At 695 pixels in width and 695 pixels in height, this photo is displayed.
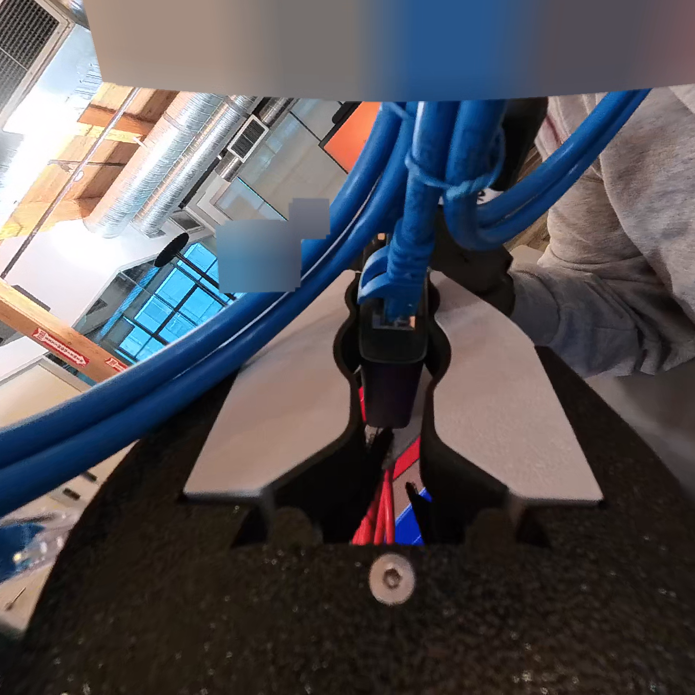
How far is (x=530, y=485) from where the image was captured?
2.53 inches

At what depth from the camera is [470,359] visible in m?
0.09

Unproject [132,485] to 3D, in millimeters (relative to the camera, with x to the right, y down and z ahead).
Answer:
(-34, 21, 71)

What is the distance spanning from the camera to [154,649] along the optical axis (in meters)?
0.05

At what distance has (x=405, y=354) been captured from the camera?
10.5 cm

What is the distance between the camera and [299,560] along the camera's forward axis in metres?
0.06

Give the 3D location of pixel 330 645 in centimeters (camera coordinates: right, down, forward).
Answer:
(-0.1, 3.2, 4.9)

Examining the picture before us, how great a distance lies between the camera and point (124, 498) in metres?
0.07

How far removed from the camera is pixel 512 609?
1.92 inches

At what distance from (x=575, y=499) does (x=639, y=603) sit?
1.5 cm

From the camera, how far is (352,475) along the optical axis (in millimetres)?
79

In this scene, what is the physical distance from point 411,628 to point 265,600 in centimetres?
1.8

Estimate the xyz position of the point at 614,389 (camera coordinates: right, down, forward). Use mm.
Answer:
(278, 39, 382)

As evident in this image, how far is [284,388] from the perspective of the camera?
0.279 feet

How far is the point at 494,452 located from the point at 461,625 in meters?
0.03
